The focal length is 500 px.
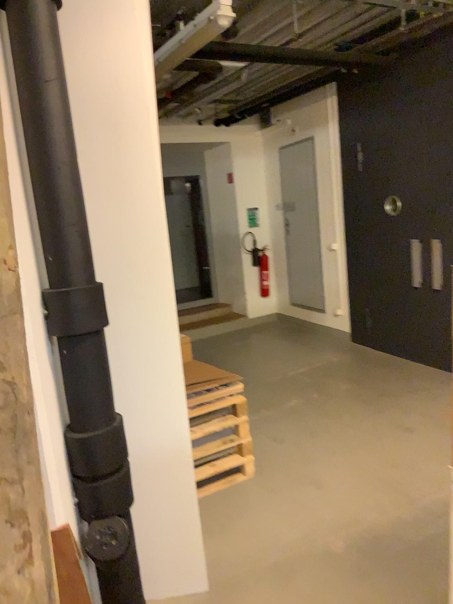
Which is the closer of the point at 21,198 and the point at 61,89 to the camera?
the point at 21,198

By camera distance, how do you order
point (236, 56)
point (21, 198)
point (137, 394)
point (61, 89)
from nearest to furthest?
point (21, 198) → point (61, 89) → point (137, 394) → point (236, 56)

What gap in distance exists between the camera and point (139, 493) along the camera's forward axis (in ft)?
6.84

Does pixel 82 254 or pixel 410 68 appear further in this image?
pixel 410 68

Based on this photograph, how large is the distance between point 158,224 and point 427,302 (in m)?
3.43

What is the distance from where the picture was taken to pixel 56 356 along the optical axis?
163 centimetres

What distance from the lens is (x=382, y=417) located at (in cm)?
372

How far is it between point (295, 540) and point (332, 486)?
526 millimetres

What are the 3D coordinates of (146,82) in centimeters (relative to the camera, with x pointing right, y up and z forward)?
(-29, 77, 182)

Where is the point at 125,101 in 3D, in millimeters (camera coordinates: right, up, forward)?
(-360, 695, 1795)

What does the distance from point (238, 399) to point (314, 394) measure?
4.84 feet

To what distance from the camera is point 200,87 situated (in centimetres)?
488

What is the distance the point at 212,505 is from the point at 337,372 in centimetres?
234

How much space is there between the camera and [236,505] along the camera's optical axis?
9.16ft

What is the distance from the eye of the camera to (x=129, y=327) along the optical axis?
76.7 inches

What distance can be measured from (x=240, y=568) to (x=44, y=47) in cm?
222

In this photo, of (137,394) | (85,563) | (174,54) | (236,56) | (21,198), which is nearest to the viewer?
(21,198)

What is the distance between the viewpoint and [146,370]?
6.52 feet

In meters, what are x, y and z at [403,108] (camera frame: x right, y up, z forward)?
(1.62, 1.70, 4.57)

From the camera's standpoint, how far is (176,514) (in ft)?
7.03

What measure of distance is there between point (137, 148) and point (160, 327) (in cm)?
68

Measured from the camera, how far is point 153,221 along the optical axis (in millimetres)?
1909
